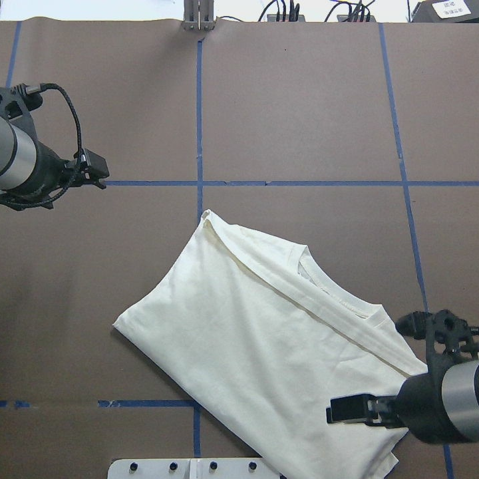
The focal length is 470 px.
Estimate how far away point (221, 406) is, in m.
0.738
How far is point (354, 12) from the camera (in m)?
1.131
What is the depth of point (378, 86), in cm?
98.2
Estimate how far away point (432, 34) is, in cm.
103.1
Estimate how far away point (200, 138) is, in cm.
93.5
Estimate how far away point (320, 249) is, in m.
0.854
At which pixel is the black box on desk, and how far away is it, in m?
(424, 11), 1.121 m
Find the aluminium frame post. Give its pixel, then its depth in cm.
(198, 14), 99.0 cm
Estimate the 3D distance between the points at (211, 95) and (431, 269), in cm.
54.9
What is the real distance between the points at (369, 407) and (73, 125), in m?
0.751
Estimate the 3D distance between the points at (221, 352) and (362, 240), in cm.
33.3
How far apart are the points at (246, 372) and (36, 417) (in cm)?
34.5
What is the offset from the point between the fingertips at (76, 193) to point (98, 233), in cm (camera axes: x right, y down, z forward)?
0.3, 6.2, 13.1
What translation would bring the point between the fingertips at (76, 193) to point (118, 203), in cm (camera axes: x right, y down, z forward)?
3.4, 0.5, 16.0
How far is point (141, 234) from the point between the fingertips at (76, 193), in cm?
16.8
